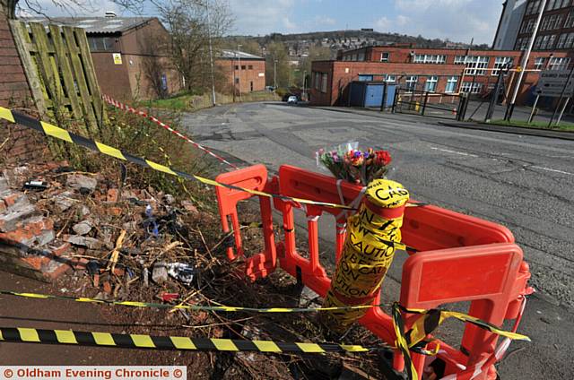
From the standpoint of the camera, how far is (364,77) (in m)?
31.6

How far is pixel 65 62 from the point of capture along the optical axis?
462 centimetres

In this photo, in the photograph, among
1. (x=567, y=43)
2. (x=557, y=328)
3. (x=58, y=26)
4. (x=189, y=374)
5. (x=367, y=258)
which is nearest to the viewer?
(x=367, y=258)

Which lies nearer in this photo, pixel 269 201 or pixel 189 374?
pixel 189 374

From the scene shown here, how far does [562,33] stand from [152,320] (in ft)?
217

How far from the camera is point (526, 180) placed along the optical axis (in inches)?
250

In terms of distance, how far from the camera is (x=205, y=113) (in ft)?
73.2

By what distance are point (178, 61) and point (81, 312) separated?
35.7 m

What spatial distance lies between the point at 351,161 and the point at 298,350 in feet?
4.46

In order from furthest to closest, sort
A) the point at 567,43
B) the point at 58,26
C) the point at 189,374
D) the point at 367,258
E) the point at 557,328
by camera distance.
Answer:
the point at 567,43 → the point at 58,26 → the point at 557,328 → the point at 189,374 → the point at 367,258

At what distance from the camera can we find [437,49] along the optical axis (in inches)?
1524

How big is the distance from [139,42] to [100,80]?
5.41 m

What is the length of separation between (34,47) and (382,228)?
18.2 feet

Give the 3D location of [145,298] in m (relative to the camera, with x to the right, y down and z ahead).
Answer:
(-1.31, 1.01, 2.67)

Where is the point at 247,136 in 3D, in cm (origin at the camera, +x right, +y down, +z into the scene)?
(-150, -206, 1111)

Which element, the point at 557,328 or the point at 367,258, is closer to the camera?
the point at 367,258

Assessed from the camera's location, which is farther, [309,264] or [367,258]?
[309,264]

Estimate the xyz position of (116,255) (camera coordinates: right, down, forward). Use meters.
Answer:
(-1.68, 0.65, 2.84)

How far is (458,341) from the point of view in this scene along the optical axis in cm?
263

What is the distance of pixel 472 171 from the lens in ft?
23.0

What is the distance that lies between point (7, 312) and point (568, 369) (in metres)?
4.67

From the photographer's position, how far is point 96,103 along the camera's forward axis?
16.8 feet

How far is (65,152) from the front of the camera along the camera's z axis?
447 cm
